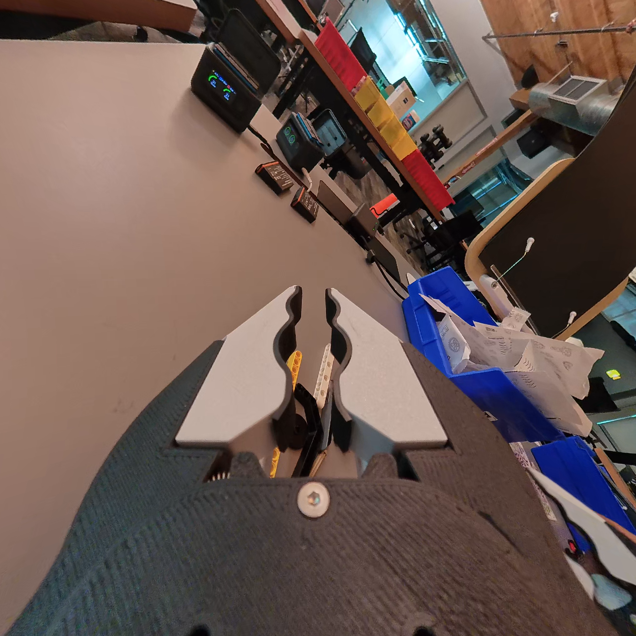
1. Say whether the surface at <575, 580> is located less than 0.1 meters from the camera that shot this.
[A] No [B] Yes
B
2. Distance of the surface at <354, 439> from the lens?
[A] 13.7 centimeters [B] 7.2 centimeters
B
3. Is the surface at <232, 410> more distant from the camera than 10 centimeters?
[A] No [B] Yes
A
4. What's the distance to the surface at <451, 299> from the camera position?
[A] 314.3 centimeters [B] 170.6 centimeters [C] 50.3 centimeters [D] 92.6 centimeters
C
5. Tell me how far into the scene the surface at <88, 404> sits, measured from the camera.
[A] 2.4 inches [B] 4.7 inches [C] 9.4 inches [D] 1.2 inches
B
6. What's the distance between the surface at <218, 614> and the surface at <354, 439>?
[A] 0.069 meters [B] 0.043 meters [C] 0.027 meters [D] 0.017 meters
B
